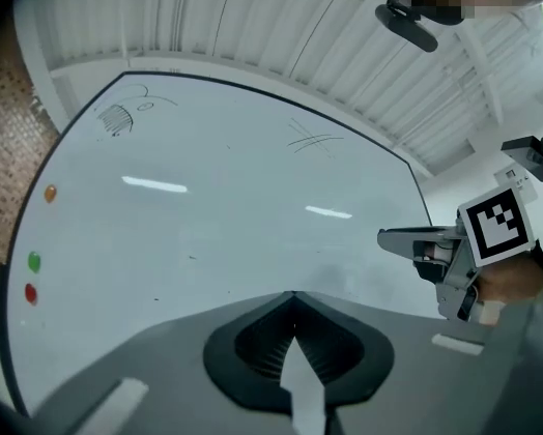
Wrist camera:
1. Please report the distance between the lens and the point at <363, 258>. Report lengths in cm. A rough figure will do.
Roughly 28 centimeters.
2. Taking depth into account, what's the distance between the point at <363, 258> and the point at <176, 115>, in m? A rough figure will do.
Roughly 0.48 meters.
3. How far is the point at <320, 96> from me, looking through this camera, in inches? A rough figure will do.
Roughly 50 inches.
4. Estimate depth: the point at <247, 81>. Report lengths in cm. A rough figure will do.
Roughly 111 centimeters.
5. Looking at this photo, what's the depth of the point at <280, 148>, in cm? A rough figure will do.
Roughly 32 centimeters.
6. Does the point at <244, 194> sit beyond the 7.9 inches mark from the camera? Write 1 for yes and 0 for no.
1
